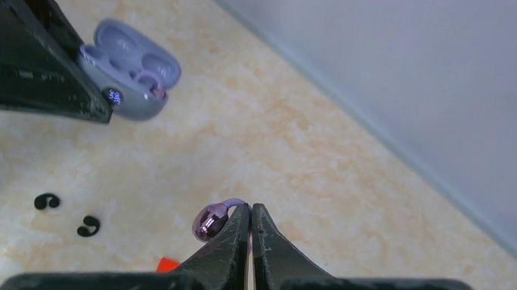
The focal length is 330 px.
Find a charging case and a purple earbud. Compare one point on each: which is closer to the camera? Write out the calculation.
Charging case: at (129, 66), depth ~ 22.4 cm
Purple earbud: at (209, 221), depth ~ 14.0 cm
Comparison: 14.0 < 22.4
Closer: purple earbud
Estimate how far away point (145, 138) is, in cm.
47.9
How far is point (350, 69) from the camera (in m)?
0.57
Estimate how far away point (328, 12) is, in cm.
52.9
